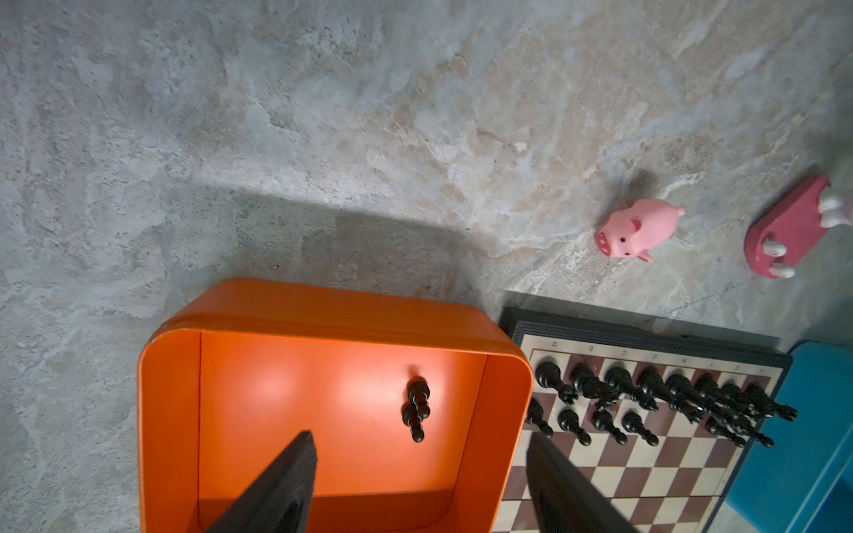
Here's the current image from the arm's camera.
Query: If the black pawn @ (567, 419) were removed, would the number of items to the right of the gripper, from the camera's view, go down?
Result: yes
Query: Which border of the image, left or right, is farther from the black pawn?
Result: left
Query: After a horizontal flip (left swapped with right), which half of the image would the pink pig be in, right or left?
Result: left
